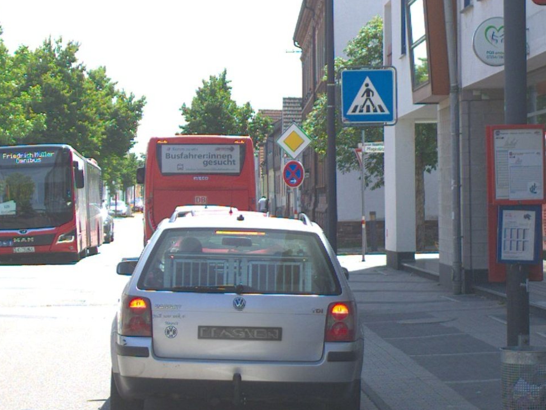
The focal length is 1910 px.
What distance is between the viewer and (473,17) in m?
30.0

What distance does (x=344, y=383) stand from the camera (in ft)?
40.2

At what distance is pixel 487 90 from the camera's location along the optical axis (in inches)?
1173

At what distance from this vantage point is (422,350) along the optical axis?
19.5 metres

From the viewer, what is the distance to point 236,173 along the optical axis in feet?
142

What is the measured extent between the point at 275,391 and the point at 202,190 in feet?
102

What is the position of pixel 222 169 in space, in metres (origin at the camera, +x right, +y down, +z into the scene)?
(-1.13, -0.79, 43.11)

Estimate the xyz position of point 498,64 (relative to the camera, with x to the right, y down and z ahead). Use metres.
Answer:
(3.27, -2.02, 27.84)

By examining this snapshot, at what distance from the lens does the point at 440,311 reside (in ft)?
84.8

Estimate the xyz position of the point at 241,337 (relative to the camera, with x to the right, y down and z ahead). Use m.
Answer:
(-0.20, 0.84, 12.24)

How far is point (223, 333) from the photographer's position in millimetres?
12248

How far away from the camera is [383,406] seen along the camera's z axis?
576 inches

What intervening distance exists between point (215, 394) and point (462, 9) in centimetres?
1857

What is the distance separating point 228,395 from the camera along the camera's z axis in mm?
12204
